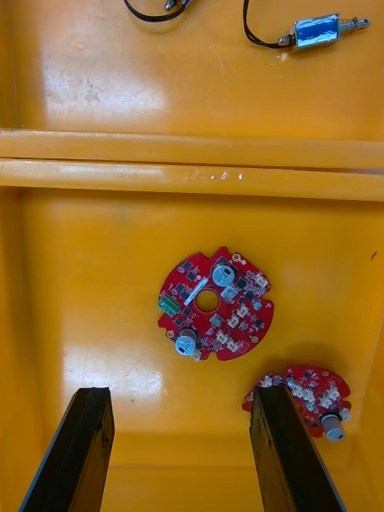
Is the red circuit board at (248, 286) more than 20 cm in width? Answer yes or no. No
